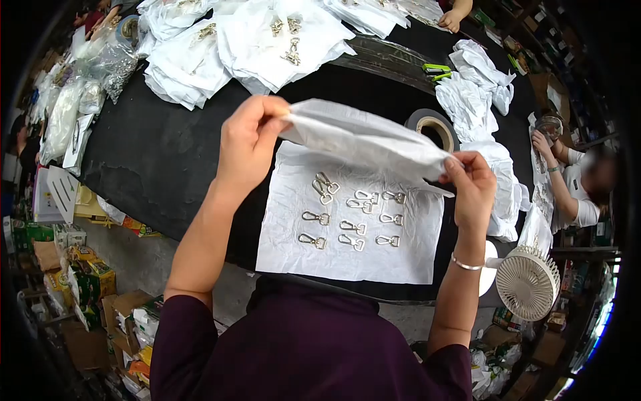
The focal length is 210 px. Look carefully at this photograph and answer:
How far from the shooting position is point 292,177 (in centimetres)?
36.5

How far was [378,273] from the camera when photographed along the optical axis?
33.9 cm

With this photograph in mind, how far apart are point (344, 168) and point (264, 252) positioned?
7.88 inches

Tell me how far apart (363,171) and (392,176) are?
0.191 feet

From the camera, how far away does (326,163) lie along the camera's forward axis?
0.365 meters

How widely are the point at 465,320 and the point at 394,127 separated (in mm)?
327

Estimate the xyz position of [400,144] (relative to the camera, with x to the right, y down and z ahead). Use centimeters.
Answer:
(10.8, -7.0, 23.8)

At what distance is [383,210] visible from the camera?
0.370 meters

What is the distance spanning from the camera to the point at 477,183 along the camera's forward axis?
20.7cm

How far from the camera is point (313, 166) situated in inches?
14.34

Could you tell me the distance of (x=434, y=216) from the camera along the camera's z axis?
353mm

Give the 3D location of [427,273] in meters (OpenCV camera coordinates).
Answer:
(0.223, 0.147, 0.343)

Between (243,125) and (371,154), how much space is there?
0.178 m

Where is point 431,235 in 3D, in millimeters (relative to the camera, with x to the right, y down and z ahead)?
(230, 71, 352)

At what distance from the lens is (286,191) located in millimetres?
360

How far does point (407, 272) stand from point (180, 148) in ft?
1.735

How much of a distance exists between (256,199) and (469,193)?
32.7cm

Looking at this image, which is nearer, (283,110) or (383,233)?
(283,110)

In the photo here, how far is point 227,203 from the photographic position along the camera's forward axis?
0.753ft
